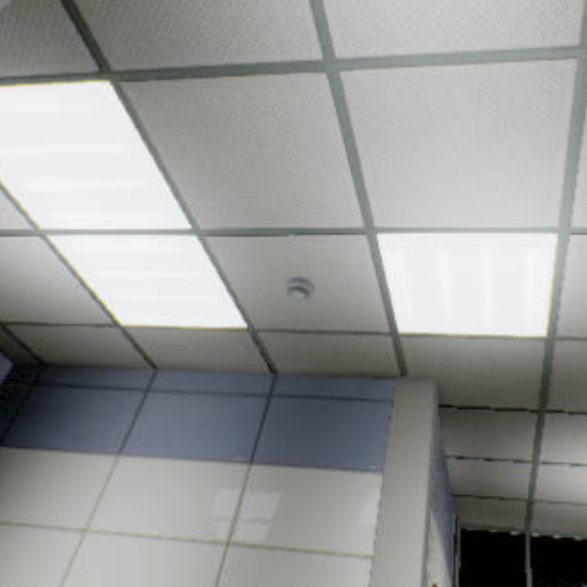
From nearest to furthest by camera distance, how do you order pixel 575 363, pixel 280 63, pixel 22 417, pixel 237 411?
pixel 280 63, pixel 575 363, pixel 237 411, pixel 22 417

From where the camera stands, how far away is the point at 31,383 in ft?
17.0

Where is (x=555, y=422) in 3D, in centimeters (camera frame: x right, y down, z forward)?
(205, 101, 427)

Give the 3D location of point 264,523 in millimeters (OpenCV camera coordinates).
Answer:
(-144, 1445, 3913)

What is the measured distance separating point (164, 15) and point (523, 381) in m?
3.18

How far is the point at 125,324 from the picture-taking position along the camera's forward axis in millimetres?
4417

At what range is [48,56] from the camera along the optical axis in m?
2.59

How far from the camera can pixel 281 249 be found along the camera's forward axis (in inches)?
130

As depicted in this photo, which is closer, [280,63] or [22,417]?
[280,63]

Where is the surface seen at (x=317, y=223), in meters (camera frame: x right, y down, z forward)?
(0.14, -0.38, 3.05)

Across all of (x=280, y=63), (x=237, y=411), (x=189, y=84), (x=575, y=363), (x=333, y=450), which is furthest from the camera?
(x=237, y=411)

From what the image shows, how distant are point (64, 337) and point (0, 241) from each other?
3.64 ft

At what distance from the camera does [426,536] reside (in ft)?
11.9

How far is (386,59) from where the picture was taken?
2175 mm

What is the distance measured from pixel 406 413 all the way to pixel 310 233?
162 centimetres

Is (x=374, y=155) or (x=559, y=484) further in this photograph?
(x=559, y=484)

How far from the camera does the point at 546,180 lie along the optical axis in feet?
7.98

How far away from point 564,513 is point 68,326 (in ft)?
16.5

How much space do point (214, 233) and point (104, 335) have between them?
1.69 meters

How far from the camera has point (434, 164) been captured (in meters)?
2.53

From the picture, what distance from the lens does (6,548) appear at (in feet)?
14.3

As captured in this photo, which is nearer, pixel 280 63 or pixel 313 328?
pixel 280 63

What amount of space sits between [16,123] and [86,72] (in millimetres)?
582
